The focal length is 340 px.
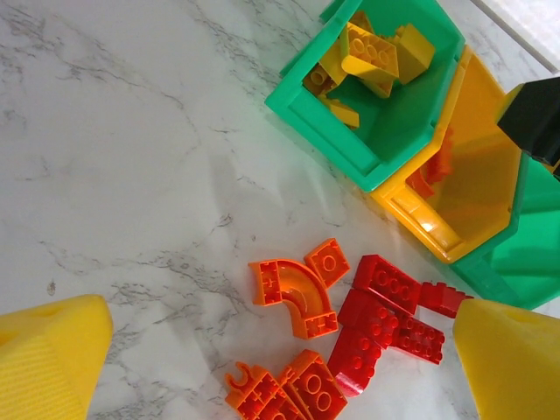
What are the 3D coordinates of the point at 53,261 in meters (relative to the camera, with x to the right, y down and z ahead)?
(-0.132, 0.031, 0.200)

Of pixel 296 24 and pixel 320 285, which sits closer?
pixel 320 285

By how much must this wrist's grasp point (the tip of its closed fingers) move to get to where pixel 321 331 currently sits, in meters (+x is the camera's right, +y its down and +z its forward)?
(0.033, 0.067, 0.173)

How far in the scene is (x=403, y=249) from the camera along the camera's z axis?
354 mm

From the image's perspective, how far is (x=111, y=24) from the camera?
0.24m

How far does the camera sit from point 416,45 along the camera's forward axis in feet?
1.06

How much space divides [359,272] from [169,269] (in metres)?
0.17

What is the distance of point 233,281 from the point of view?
0.25m

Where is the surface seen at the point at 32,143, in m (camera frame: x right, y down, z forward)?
(-0.148, -0.039, 0.204)

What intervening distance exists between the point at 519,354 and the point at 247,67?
0.911 feet

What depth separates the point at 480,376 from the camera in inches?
3.30

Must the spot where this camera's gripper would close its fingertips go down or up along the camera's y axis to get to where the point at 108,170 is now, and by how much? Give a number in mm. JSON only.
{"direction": "up", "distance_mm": 55}

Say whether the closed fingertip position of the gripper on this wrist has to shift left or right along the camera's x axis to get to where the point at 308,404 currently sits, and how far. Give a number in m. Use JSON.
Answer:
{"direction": "right", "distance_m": 0.021}

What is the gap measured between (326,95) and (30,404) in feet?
1.03

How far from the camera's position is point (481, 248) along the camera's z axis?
1.076ft

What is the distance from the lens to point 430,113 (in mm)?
282

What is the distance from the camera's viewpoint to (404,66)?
1.084ft

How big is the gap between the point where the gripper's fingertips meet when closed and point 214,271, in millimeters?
161

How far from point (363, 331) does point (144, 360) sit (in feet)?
0.56

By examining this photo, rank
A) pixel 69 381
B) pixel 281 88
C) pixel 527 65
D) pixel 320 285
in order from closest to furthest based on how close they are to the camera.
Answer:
pixel 69 381 < pixel 281 88 < pixel 320 285 < pixel 527 65

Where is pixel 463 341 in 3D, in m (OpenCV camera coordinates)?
(0.050, 0.036, 0.091)

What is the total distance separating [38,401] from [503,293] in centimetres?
41.9

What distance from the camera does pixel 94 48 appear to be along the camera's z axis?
0.23 metres

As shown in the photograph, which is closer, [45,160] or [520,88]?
[45,160]

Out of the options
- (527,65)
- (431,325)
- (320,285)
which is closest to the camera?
(320,285)

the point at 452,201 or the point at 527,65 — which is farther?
the point at 527,65
